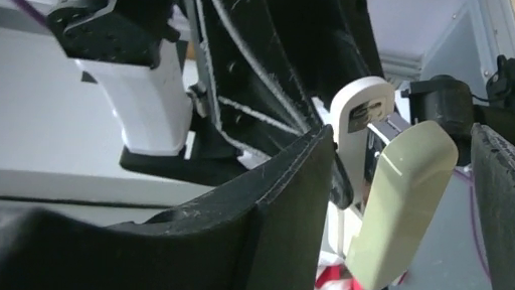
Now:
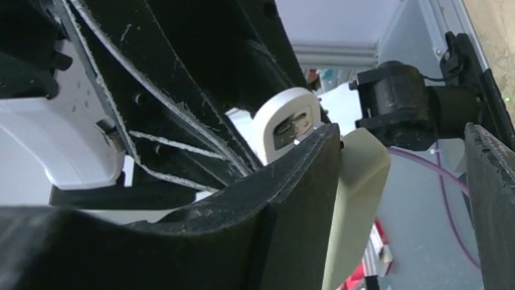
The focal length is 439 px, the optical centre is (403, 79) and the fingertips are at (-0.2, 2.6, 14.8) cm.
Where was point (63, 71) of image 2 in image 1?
[170, 44]
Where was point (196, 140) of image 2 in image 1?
[276, 114]
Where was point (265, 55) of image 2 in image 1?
[350, 46]
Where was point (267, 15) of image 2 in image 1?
[357, 10]
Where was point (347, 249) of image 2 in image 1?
[399, 245]
